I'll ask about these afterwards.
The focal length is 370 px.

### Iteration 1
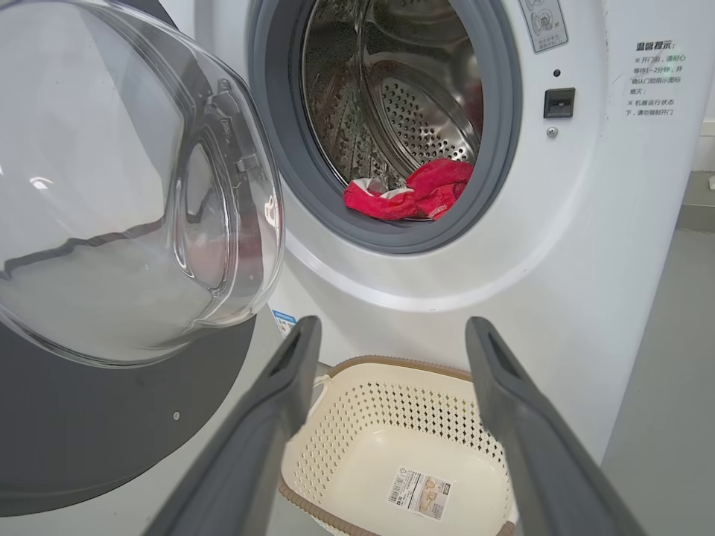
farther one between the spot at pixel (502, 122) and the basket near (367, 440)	The basket near (367, 440).

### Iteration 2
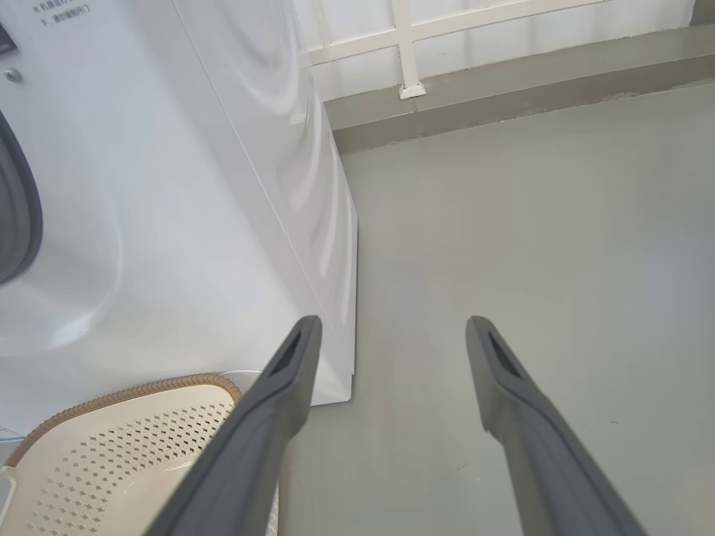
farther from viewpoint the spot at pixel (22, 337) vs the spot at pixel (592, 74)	The spot at pixel (592, 74).
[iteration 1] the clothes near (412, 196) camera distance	20.1 inches.

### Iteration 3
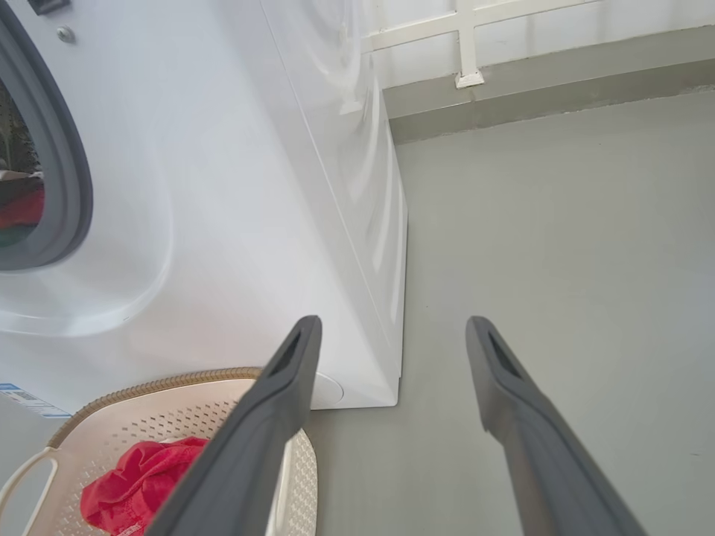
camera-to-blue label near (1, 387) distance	20.8 inches.
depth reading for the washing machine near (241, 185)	9.7 inches.
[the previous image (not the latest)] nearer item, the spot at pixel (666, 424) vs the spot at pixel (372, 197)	The spot at pixel (666, 424).
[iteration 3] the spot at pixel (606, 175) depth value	27.6 inches.
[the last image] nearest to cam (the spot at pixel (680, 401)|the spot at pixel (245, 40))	The spot at pixel (245, 40).
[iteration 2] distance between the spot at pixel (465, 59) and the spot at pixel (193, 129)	46.3 inches.
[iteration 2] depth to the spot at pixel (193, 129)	9.5 inches.
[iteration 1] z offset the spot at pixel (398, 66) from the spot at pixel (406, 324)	8.6 inches.
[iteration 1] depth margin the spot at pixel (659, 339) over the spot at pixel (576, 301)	11.2 inches.
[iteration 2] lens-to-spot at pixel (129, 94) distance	8.9 inches.
